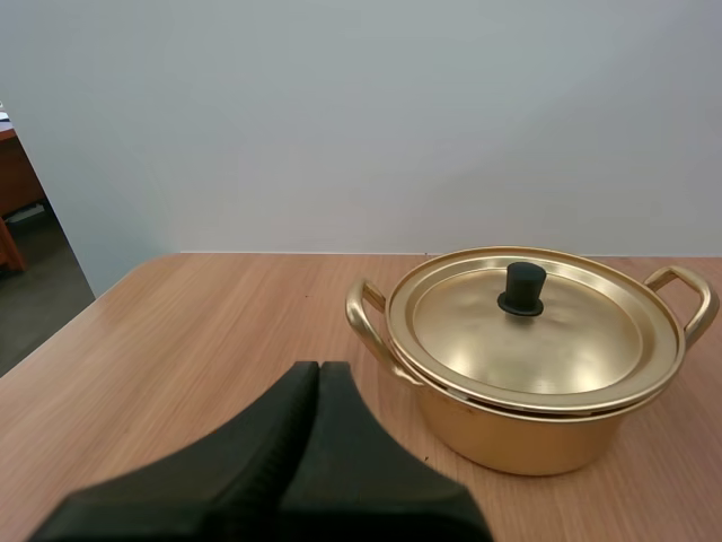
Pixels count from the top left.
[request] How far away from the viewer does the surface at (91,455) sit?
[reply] I'd say 281 millimeters.
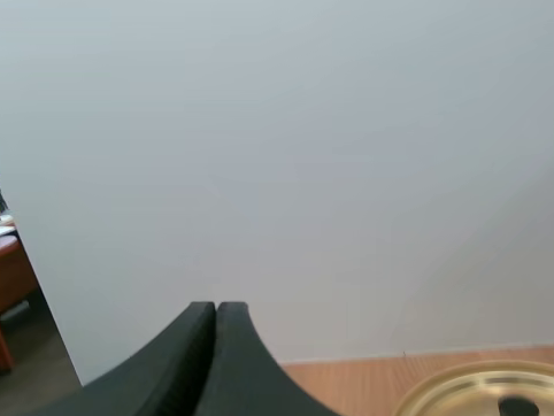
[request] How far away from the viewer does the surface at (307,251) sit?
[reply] I'd say 515 millimeters.
